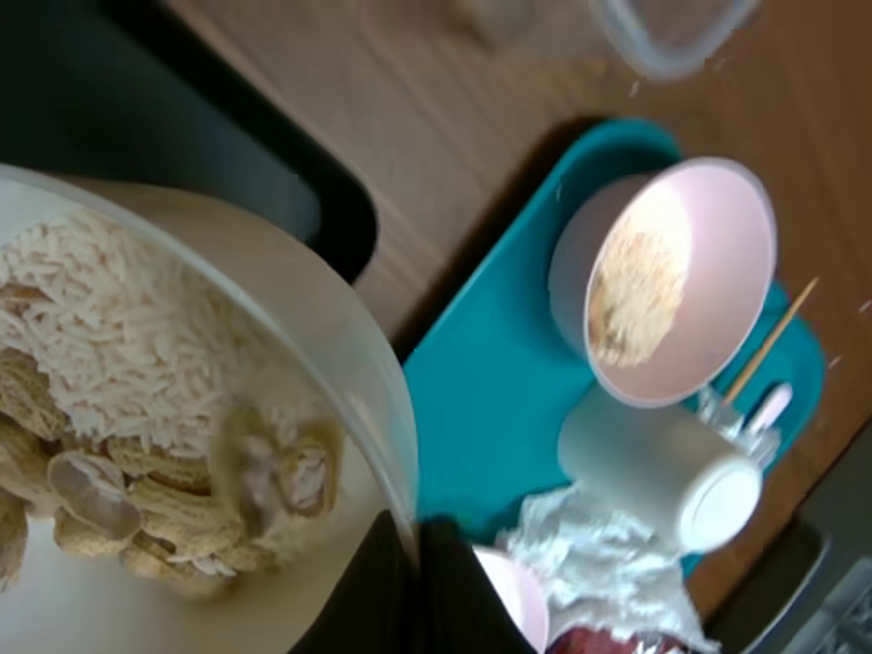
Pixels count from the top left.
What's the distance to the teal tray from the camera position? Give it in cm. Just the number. 31.3
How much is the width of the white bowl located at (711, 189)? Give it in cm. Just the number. 11.6
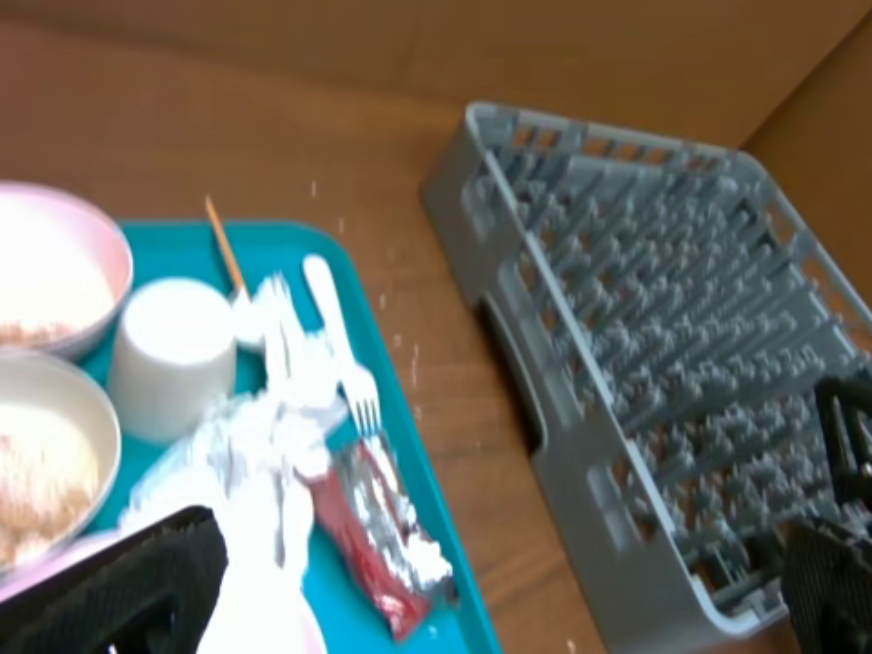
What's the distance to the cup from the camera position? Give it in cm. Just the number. 31.2
